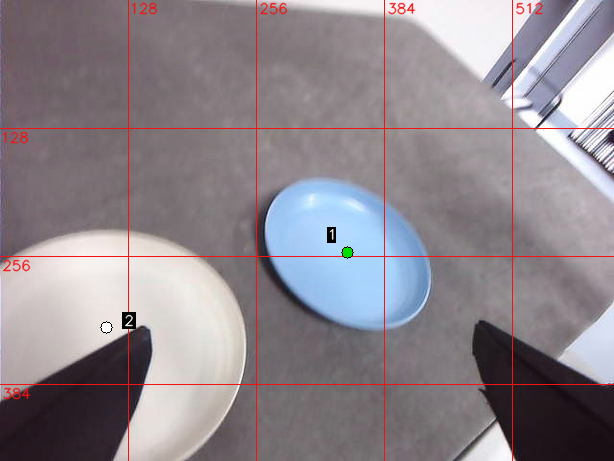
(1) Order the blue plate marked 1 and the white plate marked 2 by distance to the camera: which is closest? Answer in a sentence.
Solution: The nearer to the camera, of the blue plate marked 1 and the white plate marked 2, is the white plate.
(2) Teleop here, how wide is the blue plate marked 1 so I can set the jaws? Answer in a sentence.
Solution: Width-wise, the blue plate marked 1 comes in at 7.9 inches.
